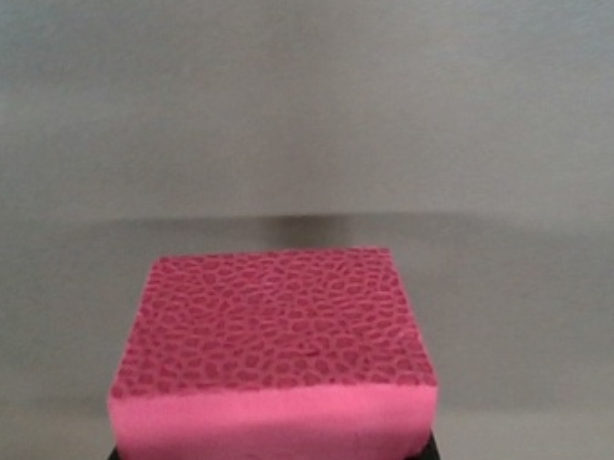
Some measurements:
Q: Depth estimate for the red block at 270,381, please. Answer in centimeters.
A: 12.9 centimeters
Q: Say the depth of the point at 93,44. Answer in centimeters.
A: 20.6 centimeters
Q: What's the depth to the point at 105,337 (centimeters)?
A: 23.4 centimeters
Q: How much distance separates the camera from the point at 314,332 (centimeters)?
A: 14.4 centimeters
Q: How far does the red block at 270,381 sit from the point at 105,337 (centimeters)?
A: 12.1 centimeters
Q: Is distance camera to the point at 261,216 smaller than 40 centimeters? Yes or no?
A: yes
